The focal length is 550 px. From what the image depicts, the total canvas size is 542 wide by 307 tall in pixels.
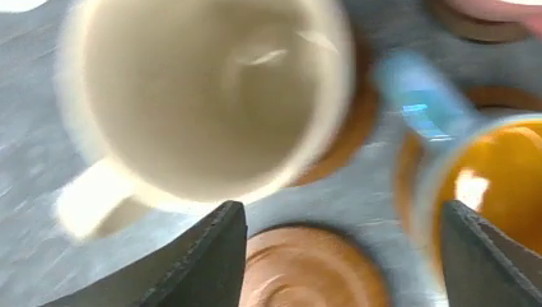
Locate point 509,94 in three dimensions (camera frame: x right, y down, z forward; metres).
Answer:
(0.131, -0.032, 0.286)

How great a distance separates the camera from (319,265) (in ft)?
1.05

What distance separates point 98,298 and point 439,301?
268 millimetres

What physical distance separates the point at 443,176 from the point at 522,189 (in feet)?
0.41

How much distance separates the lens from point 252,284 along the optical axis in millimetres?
330

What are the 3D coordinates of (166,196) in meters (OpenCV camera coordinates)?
(-0.034, 0.014, 0.189)

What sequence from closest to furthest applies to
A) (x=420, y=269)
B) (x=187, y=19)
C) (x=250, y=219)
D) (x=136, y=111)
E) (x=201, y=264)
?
(x=201, y=264)
(x=136, y=111)
(x=187, y=19)
(x=420, y=269)
(x=250, y=219)

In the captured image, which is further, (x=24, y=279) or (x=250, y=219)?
(x=24, y=279)

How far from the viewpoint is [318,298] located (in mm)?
324

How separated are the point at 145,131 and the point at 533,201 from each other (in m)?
0.21

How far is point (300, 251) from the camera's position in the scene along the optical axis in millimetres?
321

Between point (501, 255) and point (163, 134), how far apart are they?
0.15 metres

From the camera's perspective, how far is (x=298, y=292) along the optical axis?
1.071 ft

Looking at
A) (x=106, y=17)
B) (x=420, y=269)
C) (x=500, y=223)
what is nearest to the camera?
(x=106, y=17)

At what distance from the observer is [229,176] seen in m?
0.21

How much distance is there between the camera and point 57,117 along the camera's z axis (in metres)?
0.36

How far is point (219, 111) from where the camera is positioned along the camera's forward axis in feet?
0.94

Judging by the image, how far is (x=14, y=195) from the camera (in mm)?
371

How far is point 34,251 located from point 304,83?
205mm

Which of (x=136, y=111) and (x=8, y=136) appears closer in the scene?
(x=136, y=111)

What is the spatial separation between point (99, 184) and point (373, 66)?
0.17 metres

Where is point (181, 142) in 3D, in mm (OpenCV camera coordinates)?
(-35, -5, 230)
